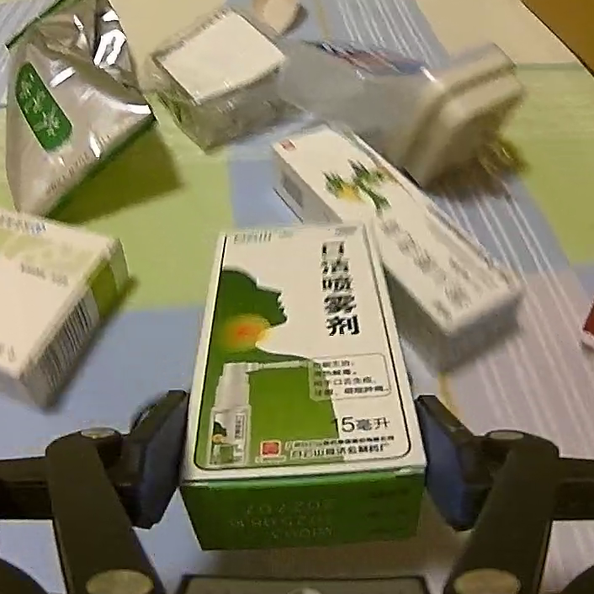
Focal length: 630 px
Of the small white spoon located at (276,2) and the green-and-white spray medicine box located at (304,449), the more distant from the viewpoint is the small white spoon.
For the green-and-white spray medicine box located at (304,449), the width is 4.9 cm.
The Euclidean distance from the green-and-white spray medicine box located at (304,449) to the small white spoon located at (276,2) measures 36.7 cm.
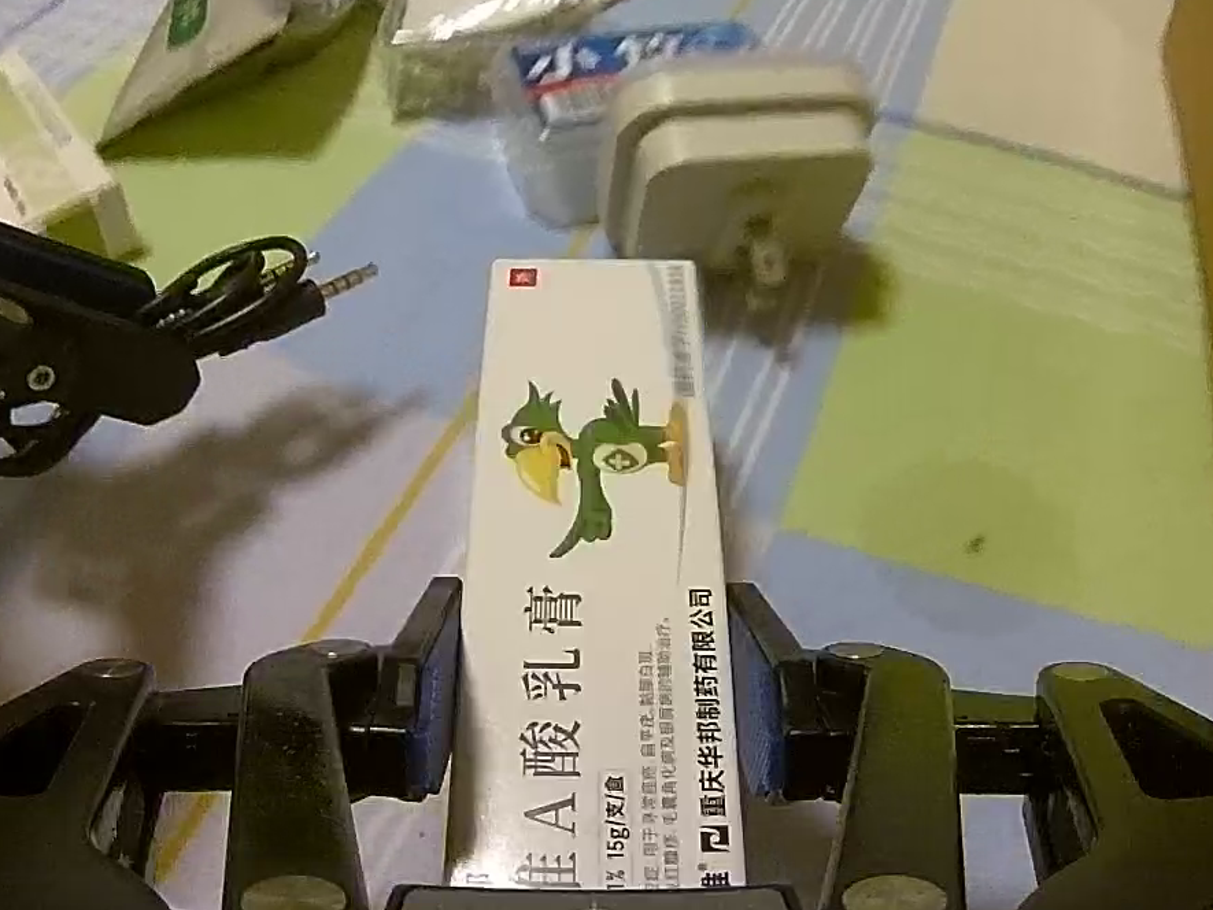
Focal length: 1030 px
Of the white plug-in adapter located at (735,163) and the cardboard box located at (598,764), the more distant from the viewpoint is the white plug-in adapter.
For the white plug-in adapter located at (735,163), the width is 6.2 cm.
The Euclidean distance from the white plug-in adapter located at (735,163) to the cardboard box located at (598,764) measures 14.5 cm.
